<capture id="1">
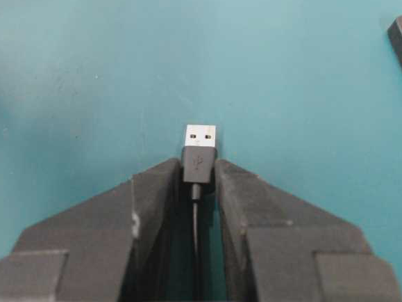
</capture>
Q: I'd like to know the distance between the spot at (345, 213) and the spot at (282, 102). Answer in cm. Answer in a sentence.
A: Measured in 3D, the distance from the spot at (345, 213) to the spot at (282, 102) is 4.7 centimetres.
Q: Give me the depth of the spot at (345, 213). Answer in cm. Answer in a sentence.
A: Measured from the camera, the spot at (345, 213) is 15.2 centimetres away.
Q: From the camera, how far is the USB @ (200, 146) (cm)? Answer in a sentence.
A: The USB @ (200, 146) lies at roughly 16.2 centimetres from the camera.
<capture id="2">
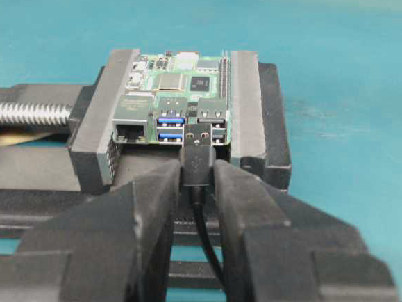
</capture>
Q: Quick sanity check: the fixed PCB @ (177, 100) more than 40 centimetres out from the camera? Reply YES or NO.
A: NO
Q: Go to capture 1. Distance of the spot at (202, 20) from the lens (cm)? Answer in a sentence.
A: The z-distance from the camera to the spot at (202, 20) is 18.4 centimetres.
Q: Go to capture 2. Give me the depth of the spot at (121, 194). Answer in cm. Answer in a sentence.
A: In camera coordinates, the spot at (121, 194) has a depth of 10.7 centimetres.
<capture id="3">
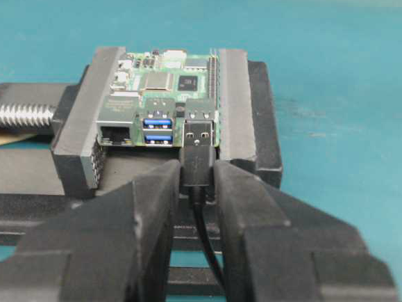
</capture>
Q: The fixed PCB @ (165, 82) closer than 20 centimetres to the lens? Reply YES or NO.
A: NO
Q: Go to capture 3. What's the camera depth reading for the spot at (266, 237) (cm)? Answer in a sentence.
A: In camera coordinates, the spot at (266, 237) has a depth of 8.0 centimetres.
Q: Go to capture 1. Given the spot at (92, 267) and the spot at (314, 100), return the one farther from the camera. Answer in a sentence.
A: Looking at the spot at (92, 267) and the spot at (314, 100), the one further back is the spot at (314, 100).
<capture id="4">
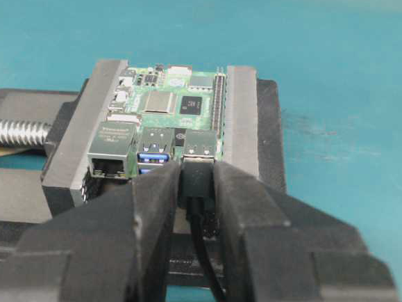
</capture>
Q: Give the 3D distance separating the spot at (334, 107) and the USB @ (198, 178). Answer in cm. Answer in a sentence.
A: The real-world distance between the spot at (334, 107) and the USB @ (198, 178) is approximately 19.0 centimetres.
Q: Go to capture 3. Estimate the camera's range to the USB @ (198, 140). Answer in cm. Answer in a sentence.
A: Measured from the camera, the USB @ (198, 140) is 17.3 centimetres away.
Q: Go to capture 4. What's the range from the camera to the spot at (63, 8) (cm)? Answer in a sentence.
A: The distance between the lens and the spot at (63, 8) is 44.8 centimetres.
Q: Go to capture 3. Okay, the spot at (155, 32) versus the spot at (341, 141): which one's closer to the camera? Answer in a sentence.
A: Between the spot at (155, 32) and the spot at (341, 141), the one closer to the camera is the spot at (341, 141).
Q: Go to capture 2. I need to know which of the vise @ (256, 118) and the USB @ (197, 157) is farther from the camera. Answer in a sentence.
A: Checking the vise @ (256, 118) against the USB @ (197, 157), the farther from the camera turns out to be the vise.
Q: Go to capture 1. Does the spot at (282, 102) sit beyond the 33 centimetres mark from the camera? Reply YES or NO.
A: NO
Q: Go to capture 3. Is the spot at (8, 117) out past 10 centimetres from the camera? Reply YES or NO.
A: YES
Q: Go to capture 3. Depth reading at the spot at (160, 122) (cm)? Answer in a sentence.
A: The distance from the camera to the spot at (160, 122) is 19.6 centimetres.
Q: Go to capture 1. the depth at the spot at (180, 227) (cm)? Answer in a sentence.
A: The depth at the spot at (180, 227) is 15.9 centimetres.
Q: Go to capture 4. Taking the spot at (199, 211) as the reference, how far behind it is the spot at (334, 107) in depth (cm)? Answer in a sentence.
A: From the viewpoint, the spot at (334, 107) is farther than the spot at (199, 211) by approximately 15.8 centimetres.
